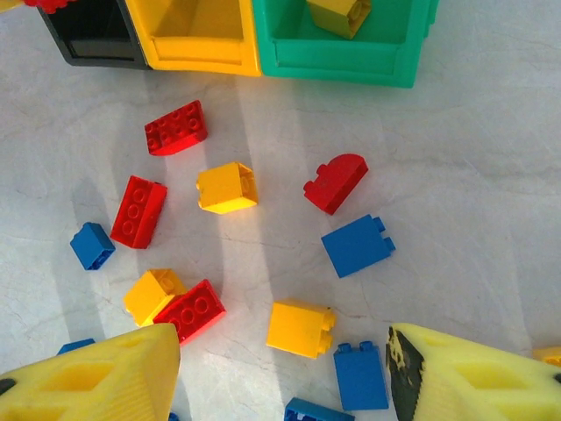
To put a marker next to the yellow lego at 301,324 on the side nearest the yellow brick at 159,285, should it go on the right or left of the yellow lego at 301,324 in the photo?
Left.

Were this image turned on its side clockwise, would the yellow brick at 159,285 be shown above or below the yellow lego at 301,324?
Above.

